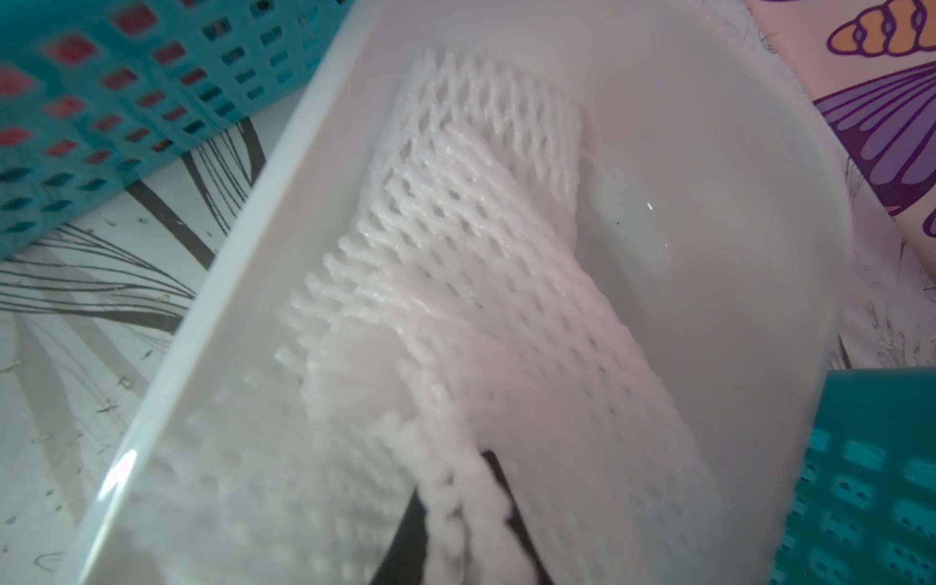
In the plane at right angles to the fingers, the tool must move to align with the white plastic tray at (762, 232) by 110 mm right and 51 mm up.
In the plane at right angles to the fingers, the tool must move to align with the teal basket at (125, 80) by 84 mm left and 94 mm up.
Counting only the direction the gripper points, the teal basket at (125, 80) is ahead of the jaw tips by 31 mm.
Measured along the approach axis, the fingertips are short of the white plastic tray at (762, 232) by 54 mm.
